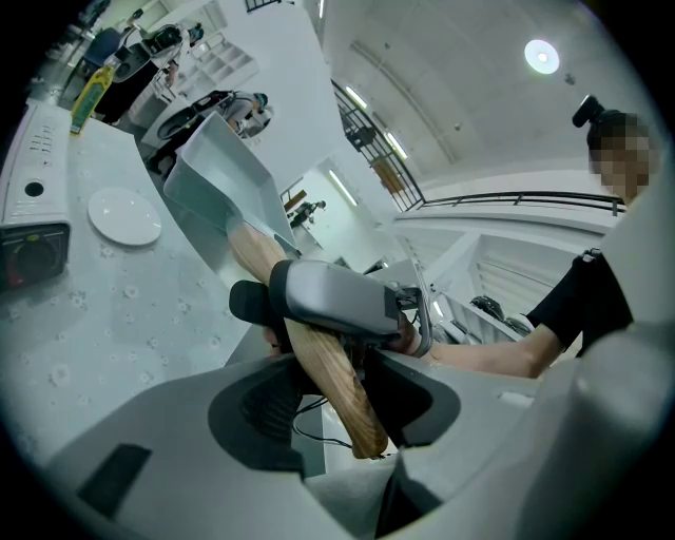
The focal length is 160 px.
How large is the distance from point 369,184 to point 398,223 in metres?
1.15

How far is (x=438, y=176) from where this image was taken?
451.4 cm

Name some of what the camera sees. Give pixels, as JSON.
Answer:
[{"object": "wooden handle", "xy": [317, 360]}]

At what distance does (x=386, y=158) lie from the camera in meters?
3.40

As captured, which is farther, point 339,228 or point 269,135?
point 339,228

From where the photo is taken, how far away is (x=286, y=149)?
1758mm

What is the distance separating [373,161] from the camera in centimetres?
336.7

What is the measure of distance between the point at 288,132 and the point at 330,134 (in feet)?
1.87

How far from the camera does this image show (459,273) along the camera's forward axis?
4.837ft

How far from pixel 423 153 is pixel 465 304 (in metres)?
6.25

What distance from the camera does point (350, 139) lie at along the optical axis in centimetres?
325.5

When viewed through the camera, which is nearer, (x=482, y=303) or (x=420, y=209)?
(x=482, y=303)

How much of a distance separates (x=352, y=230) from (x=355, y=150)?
2.25 m

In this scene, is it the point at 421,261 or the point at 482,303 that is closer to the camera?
the point at 482,303

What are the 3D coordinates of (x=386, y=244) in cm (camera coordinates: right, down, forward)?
(165.4, -94.2, 510.3)

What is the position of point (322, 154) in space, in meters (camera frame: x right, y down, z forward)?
(-0.193, -1.600, 1.869)

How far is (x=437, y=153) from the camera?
423.8cm

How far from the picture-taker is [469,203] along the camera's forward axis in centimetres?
236.6
